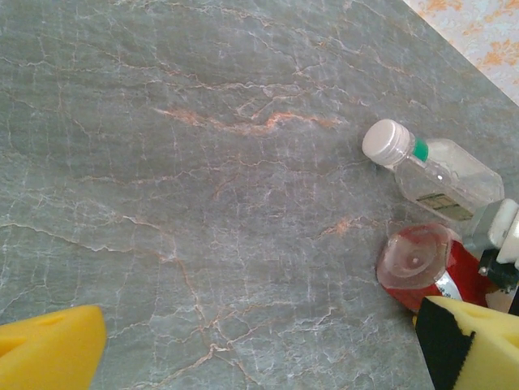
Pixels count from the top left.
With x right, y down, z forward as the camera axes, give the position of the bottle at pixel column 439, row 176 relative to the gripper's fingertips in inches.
(6.8, -2.1, 8.1)
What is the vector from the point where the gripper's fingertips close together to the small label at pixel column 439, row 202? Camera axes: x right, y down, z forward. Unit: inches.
(7.0, -1.1, 8.5)
